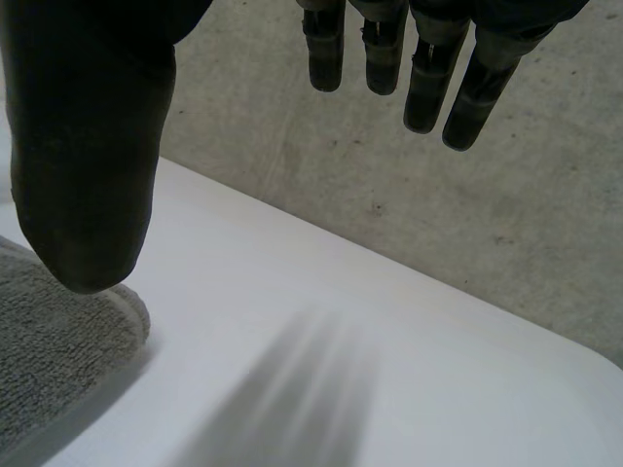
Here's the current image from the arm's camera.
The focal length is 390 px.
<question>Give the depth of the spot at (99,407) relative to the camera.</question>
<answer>approx. 0.251 m</answer>
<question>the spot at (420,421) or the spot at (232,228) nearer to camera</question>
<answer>the spot at (420,421)</answer>
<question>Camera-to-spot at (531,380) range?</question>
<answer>approx. 0.471 m</answer>
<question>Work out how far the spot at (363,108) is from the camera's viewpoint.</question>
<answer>approx. 0.641 m</answer>
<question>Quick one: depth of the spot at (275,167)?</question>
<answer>approx. 0.712 m</answer>
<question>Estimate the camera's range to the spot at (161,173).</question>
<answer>approx. 0.681 m</answer>
